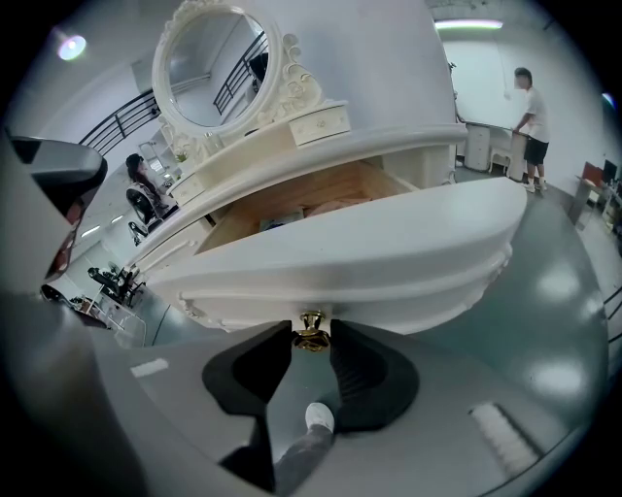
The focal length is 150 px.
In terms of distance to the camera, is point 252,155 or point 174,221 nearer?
point 174,221

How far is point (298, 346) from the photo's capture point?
0.098 meters

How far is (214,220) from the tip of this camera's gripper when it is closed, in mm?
257

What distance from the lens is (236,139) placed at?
44.6 centimetres

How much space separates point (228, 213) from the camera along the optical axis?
11.18 inches

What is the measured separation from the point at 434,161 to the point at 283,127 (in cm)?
40.1

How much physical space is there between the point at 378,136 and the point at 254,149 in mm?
437

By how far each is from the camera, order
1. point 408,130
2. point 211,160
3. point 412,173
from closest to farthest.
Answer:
1. point 408,130
2. point 412,173
3. point 211,160

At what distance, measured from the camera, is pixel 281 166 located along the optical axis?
0.570 feet

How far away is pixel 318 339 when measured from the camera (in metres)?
0.096

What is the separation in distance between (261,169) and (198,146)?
0.569 meters

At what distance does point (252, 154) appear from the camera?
44.3 centimetres

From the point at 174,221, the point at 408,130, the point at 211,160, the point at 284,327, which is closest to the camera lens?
the point at 284,327

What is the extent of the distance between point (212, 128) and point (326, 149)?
0.591 meters

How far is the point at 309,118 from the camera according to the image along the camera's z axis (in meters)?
0.332

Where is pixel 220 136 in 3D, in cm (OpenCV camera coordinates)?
(-33.2, -41.6, 41.8)

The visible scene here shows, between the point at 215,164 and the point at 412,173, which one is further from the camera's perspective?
the point at 215,164

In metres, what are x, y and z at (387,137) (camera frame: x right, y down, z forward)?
(0.094, -0.133, 0.139)

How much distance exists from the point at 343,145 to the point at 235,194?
0.168 m

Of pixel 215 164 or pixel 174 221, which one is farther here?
pixel 215 164

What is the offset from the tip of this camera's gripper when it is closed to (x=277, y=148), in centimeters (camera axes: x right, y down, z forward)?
(-10.0, -39.1, 32.8)

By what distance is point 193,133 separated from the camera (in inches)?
16.00

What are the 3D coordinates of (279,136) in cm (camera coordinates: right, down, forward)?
(-9.3, -35.2, 39.2)

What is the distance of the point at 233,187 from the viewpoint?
0.648 ft

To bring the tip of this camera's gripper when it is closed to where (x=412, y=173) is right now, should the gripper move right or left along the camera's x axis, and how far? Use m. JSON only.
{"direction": "right", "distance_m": 0.181}

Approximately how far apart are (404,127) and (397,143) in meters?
0.027
